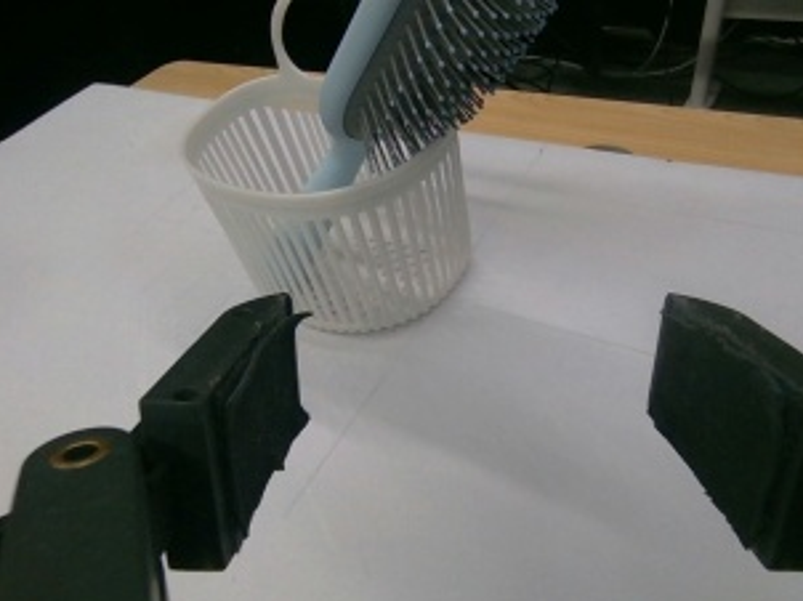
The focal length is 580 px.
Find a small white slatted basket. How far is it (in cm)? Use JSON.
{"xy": [357, 245], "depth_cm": 24.7}
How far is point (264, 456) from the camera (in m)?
0.084
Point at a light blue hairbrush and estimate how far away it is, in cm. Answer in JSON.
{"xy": [429, 51], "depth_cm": 19.4}
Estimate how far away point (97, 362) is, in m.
0.319
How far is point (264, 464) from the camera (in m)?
0.084
